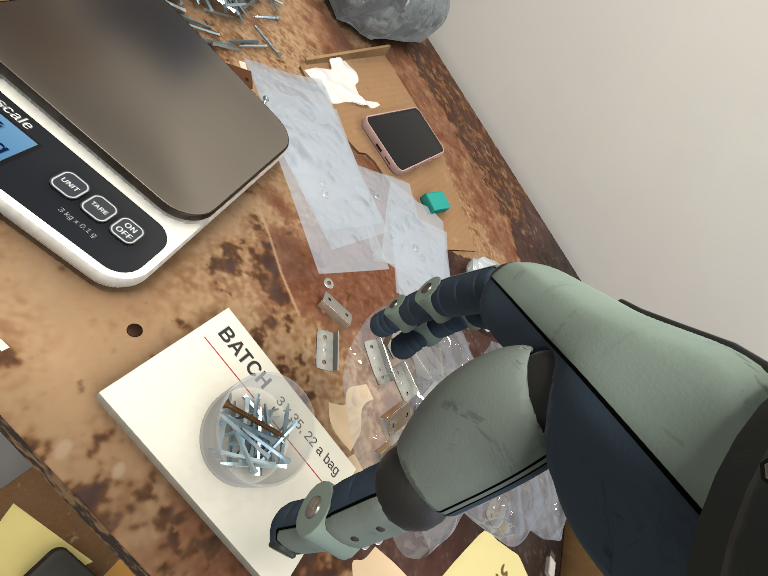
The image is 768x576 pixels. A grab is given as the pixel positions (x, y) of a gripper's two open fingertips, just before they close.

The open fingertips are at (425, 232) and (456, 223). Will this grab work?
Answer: No

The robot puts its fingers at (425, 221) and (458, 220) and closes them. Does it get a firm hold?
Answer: No

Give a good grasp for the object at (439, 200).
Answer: [[422, 189], [439, 223]]

